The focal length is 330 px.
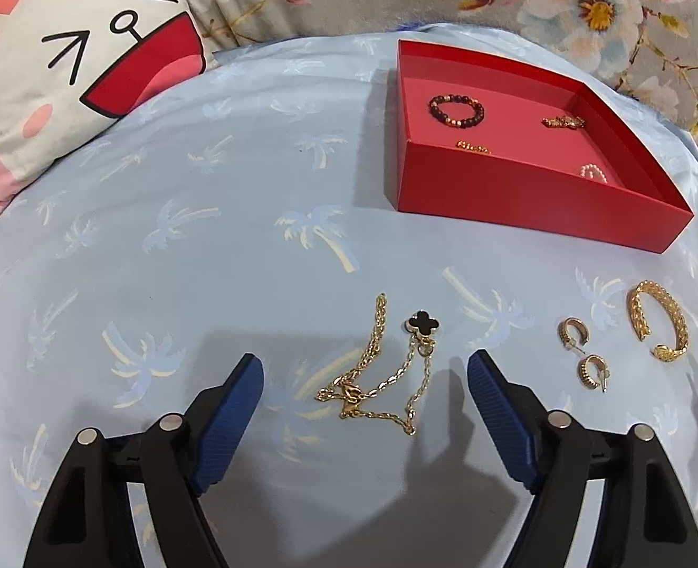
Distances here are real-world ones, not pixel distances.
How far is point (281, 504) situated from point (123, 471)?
0.057 metres

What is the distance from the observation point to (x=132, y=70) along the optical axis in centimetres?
24.7

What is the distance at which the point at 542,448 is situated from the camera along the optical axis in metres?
0.064

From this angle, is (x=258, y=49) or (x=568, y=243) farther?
(x=258, y=49)

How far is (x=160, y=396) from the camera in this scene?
0.378 ft

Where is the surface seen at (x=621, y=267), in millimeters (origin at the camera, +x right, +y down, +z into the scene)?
(189, -8, 166)

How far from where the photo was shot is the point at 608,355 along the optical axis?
0.421 feet

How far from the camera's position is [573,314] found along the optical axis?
145mm

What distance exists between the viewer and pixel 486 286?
0.156m

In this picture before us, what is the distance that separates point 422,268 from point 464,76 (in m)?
0.286

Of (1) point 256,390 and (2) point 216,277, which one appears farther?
(2) point 216,277

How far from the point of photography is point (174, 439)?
0.066 m

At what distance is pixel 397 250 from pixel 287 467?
4.61 inches

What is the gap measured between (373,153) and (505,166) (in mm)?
108

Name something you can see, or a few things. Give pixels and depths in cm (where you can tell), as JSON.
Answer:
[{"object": "pale blue cloth", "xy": [161, 251], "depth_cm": 16.3}, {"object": "cat-face cushion", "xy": [71, 66]}, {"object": "black clover charm", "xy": [422, 325], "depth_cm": 14.0}]

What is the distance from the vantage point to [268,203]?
189 millimetres

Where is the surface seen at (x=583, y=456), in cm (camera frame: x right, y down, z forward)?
(5.4, 4.1, 5.3)

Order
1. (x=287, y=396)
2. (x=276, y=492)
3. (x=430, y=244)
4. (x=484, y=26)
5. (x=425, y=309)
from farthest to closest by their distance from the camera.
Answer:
(x=484, y=26) > (x=430, y=244) > (x=425, y=309) > (x=287, y=396) > (x=276, y=492)
